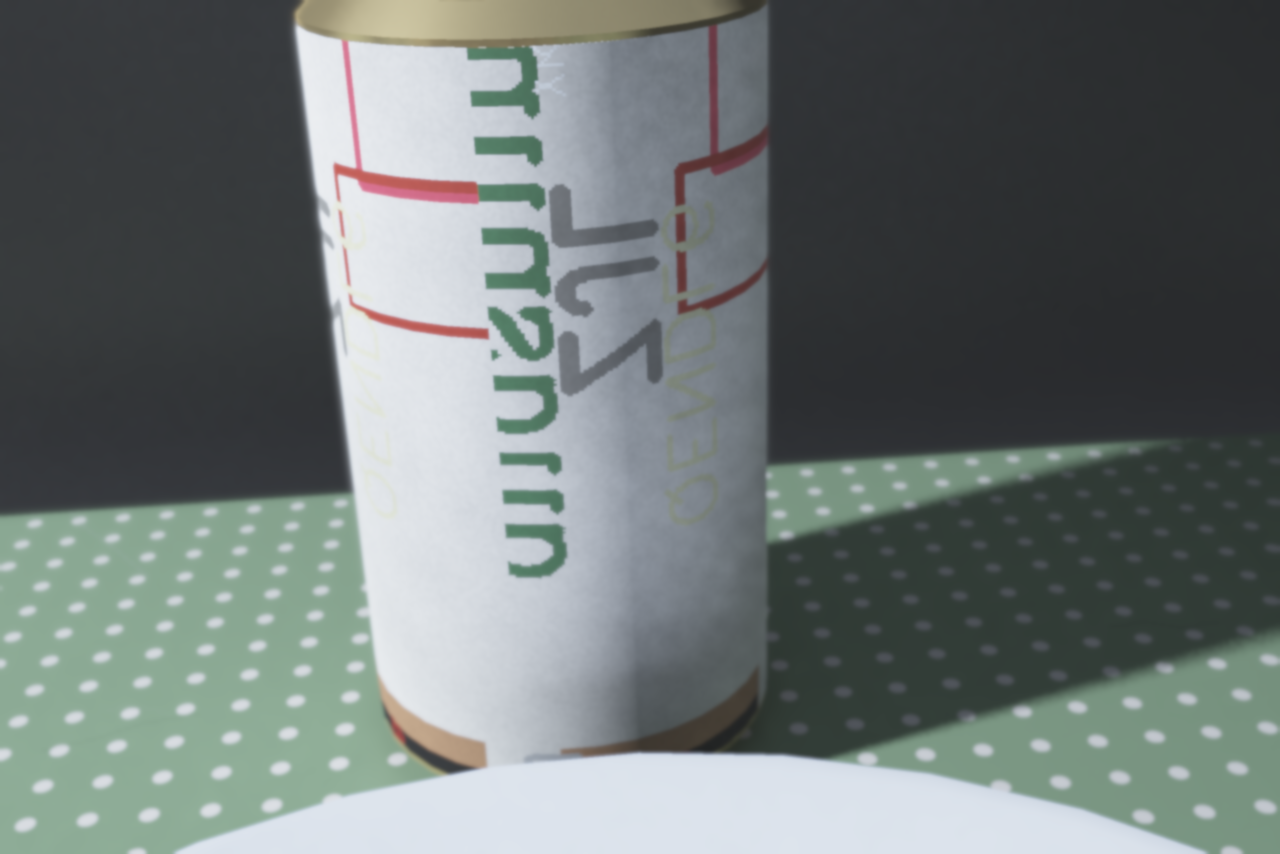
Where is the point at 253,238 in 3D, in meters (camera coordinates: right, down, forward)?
(-0.092, -0.045, 0.350)

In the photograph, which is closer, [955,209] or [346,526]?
[346,526]

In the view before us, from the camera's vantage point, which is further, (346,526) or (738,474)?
(346,526)

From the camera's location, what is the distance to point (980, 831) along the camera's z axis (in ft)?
0.623

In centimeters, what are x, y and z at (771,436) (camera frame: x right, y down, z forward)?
(3.4, 0.2, 38.2)

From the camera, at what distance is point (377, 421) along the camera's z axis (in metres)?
0.211

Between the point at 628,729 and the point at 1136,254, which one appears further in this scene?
the point at 1136,254

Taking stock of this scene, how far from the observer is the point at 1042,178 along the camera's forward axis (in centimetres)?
36.0

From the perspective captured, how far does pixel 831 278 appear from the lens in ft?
1.201

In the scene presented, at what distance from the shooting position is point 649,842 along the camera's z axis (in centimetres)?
19.4

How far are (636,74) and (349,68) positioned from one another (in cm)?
3.7

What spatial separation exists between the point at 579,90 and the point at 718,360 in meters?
0.045

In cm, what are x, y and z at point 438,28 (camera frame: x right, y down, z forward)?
(-2.5, -4.9, 18.0)

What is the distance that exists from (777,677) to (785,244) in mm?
135

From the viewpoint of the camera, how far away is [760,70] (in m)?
0.202

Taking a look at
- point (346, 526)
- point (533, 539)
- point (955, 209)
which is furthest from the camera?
point (955, 209)

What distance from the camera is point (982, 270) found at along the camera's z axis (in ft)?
1.209

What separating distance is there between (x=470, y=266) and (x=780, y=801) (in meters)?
0.082

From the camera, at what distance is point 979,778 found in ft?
0.764

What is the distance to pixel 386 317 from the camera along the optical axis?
20.0 centimetres

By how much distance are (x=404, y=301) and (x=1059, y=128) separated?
213 mm

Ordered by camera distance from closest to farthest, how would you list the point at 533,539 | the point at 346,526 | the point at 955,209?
the point at 533,539, the point at 346,526, the point at 955,209

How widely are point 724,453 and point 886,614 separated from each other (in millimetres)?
79
